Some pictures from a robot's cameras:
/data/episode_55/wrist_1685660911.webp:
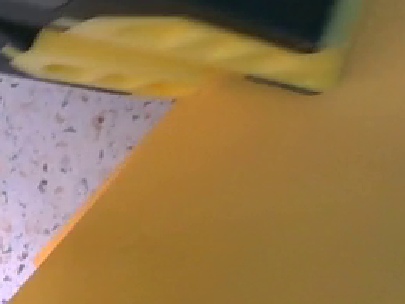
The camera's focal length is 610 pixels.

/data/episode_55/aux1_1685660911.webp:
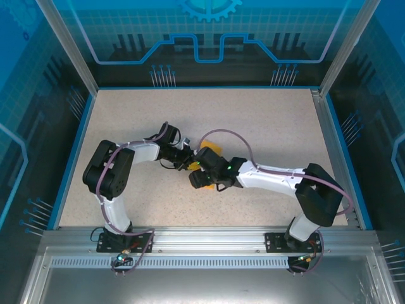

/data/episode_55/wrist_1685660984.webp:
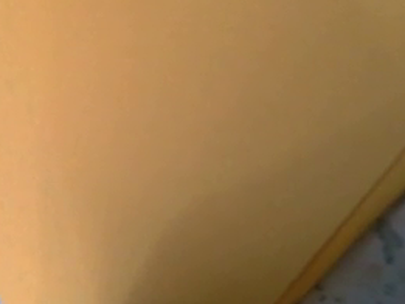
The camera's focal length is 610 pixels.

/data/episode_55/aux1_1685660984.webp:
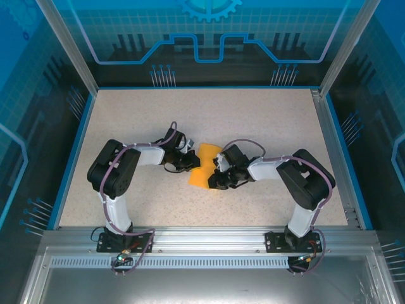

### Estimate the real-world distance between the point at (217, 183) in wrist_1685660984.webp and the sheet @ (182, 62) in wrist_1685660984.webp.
Approx. 1.4 cm.

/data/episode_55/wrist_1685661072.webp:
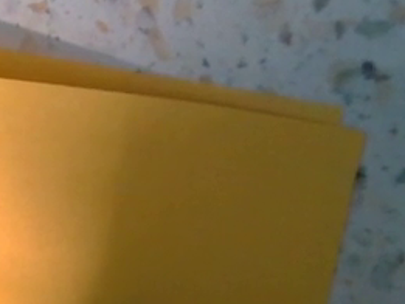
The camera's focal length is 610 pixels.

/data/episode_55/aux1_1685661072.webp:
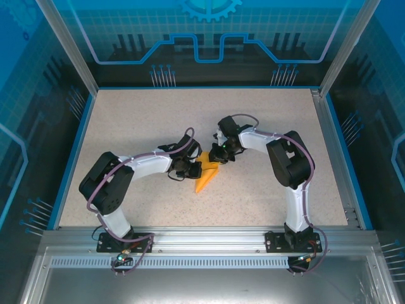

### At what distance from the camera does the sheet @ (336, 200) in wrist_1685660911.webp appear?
Approx. 14.0 cm.

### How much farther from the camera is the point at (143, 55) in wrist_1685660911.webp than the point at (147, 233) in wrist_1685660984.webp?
3.3 cm.

